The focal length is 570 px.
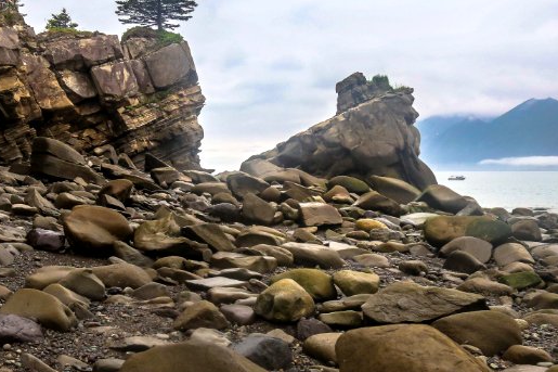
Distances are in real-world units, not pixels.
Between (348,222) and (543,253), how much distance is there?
16.3 feet

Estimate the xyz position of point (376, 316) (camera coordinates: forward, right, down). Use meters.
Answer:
(5.70, 0.97, 1.31)

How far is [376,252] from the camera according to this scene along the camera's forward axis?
1204cm

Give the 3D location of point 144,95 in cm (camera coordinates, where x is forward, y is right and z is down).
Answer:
(2312, -554, -366)

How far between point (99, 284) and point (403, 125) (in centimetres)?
2485

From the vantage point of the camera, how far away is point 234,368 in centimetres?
349

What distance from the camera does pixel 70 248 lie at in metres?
8.14

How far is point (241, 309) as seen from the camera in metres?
5.91

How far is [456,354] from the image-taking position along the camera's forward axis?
3.05 meters

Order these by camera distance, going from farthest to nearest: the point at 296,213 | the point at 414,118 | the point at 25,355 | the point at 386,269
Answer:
the point at 414,118, the point at 296,213, the point at 386,269, the point at 25,355

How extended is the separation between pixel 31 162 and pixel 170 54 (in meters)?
10.4

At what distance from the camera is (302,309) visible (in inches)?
232

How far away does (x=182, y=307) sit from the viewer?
596 centimetres

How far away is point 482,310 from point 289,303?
1.92m

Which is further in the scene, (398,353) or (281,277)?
(281,277)

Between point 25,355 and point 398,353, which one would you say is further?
point 25,355

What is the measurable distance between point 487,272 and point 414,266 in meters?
1.59

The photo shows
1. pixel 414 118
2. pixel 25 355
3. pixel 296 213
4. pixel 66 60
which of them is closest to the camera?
pixel 25 355

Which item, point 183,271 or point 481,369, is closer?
point 481,369

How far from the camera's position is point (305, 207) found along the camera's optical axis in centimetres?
1484

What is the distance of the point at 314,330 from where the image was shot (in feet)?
18.2

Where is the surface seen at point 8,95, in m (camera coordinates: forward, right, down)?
(16.06, -7.89, -2.61)

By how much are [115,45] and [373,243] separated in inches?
561
